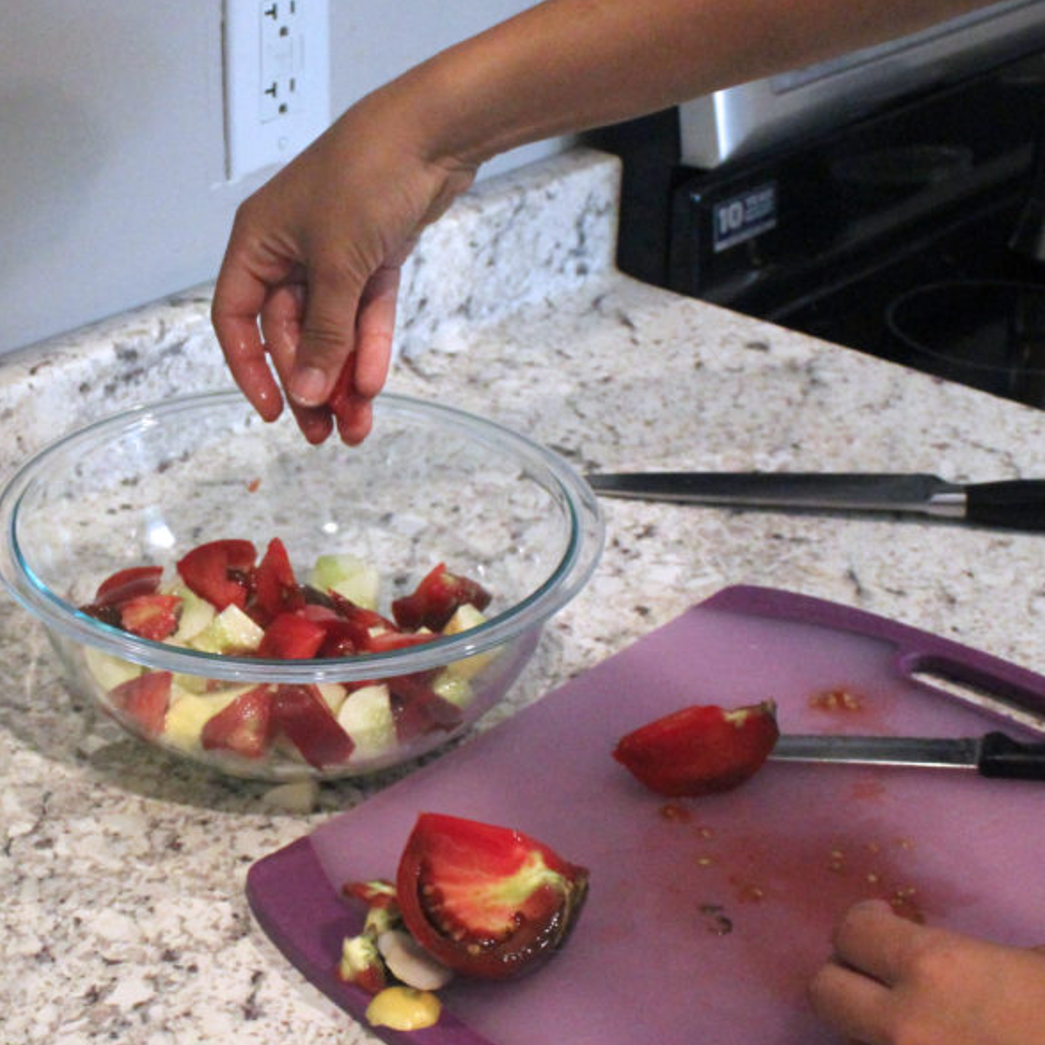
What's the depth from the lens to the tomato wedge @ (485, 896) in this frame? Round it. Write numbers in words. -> Three feet
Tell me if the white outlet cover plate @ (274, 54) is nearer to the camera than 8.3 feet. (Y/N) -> Y
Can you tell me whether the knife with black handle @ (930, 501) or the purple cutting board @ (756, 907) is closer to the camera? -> The purple cutting board
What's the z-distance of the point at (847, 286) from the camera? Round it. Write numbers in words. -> Six feet
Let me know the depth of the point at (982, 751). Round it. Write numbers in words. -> Four feet
